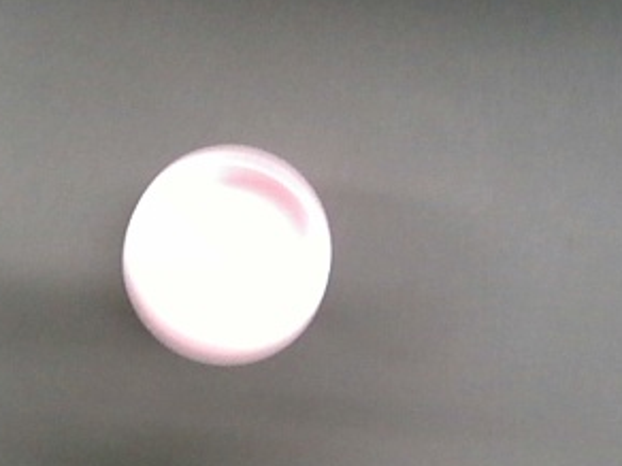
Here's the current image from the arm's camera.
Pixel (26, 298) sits 0.396 m from the camera.
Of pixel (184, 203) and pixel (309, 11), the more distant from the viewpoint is pixel (309, 11).
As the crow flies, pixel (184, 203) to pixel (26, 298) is 0.124 m.
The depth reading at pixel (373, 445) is 0.398 m.
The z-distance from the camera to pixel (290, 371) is 0.396 m.
